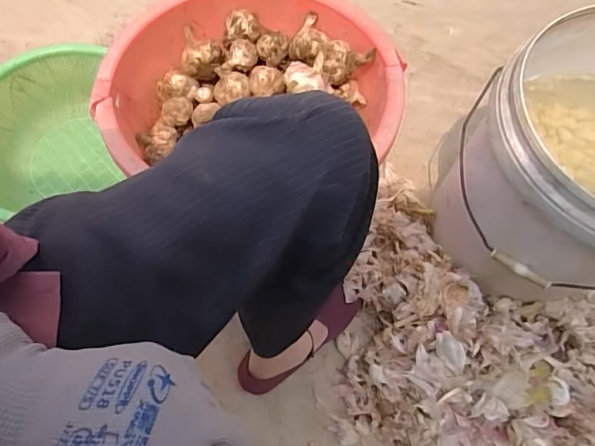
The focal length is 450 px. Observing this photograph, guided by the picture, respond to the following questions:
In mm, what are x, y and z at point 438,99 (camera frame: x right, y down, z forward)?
(289, -255, 955)

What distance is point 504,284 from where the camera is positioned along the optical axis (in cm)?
73.0

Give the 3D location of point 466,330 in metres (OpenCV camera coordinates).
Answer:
(0.244, 0.156, 0.677)

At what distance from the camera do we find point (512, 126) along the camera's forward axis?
1.731ft

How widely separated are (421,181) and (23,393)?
815 millimetres

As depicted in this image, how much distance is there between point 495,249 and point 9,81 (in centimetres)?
86.2

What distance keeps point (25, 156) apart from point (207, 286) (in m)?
0.702

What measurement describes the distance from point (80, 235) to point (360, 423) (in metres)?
0.540

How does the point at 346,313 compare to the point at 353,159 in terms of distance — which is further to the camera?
the point at 346,313

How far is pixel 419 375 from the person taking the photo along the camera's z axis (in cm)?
66.2

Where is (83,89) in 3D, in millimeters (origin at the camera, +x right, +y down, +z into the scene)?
(-421, -263, 856)

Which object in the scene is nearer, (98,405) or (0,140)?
(98,405)

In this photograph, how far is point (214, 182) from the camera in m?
0.300

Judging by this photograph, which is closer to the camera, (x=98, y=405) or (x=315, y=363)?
(x=98, y=405)

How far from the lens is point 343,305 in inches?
28.69

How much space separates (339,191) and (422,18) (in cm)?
91.0

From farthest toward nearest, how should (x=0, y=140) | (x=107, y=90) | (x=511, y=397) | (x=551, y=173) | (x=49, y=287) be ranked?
(x=0, y=140)
(x=511, y=397)
(x=107, y=90)
(x=551, y=173)
(x=49, y=287)

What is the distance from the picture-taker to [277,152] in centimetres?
30.3

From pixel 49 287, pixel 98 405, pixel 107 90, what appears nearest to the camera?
pixel 98 405

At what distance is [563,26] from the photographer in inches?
23.12

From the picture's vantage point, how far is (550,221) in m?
0.525

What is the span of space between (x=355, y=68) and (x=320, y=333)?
0.379 meters

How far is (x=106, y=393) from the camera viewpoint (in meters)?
0.168
